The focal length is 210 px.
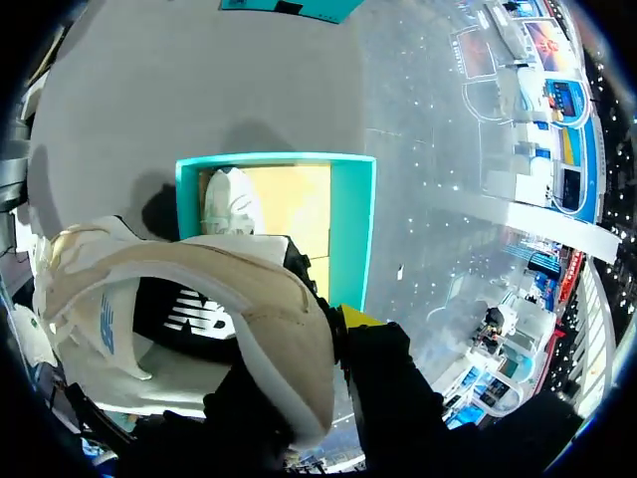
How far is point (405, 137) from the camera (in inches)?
20.40

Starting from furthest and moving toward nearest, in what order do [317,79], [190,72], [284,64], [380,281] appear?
[380,281], [317,79], [284,64], [190,72]

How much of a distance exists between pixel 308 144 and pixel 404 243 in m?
0.412

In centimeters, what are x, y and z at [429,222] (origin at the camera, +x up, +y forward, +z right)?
(2.3, 65.7, 36.2)

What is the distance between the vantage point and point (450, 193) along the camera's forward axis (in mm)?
674

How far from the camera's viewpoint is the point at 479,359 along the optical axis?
3248mm

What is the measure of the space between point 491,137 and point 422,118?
66.5cm

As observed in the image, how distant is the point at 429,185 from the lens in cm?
60.6

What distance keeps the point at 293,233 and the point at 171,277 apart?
1.240ft

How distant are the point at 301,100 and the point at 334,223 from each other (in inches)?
10.89

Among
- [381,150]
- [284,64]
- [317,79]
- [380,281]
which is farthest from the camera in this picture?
[380,281]

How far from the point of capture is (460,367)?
3.302 m

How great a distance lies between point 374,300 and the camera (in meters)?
0.635

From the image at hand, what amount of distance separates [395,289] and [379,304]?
0.245 feet

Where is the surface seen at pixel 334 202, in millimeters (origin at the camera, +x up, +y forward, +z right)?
(56, 442, 25)

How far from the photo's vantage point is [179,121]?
0.967 ft

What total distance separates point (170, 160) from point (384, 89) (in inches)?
20.91

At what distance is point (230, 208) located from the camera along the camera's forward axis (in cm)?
31.1

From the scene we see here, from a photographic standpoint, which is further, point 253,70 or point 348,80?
point 348,80

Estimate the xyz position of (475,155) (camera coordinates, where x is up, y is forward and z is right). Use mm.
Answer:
(325, 718, 673)

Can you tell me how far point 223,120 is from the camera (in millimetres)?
333

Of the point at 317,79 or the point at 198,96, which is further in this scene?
the point at 317,79
